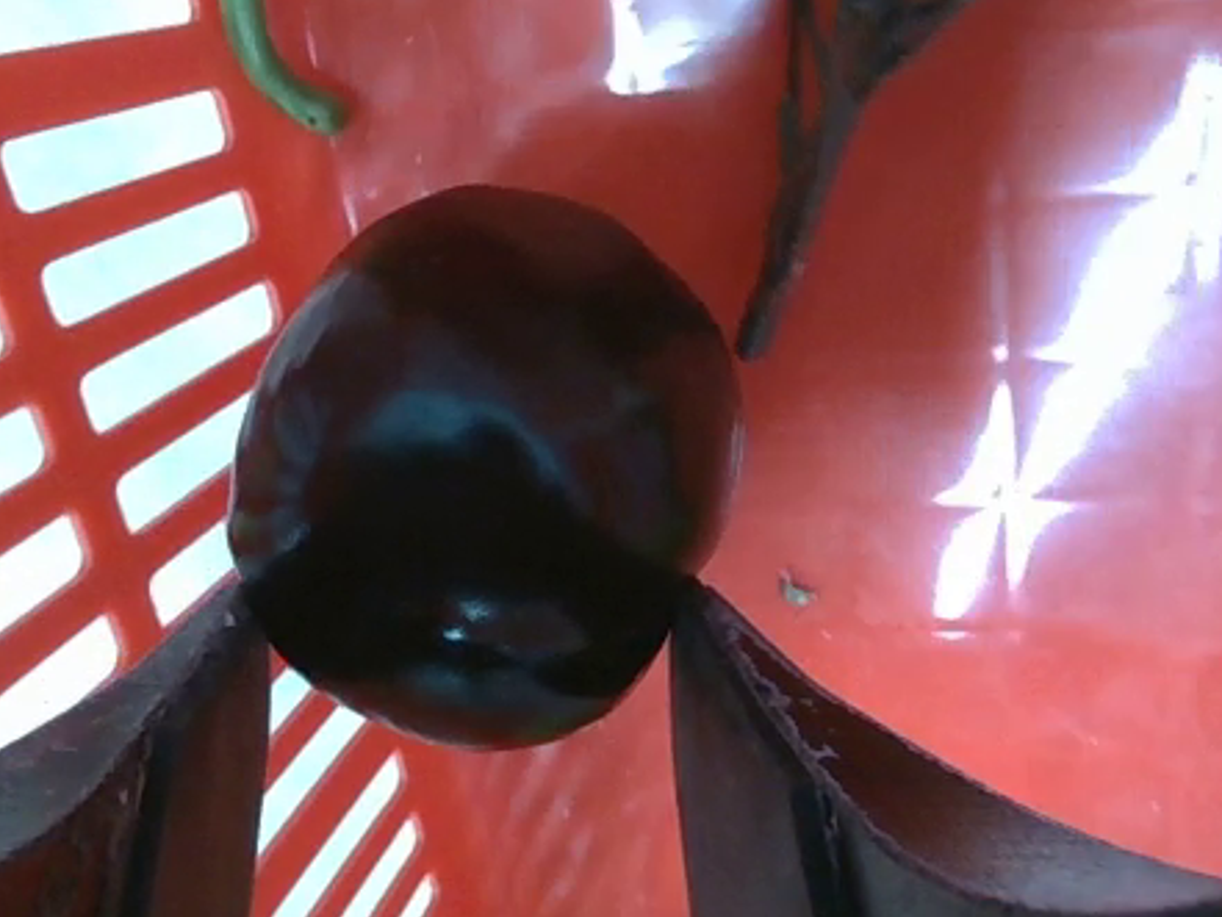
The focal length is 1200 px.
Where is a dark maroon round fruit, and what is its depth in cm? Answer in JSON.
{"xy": [489, 436], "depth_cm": 12.0}
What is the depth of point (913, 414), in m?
0.174
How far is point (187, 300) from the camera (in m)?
0.167
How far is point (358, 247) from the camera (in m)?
0.136
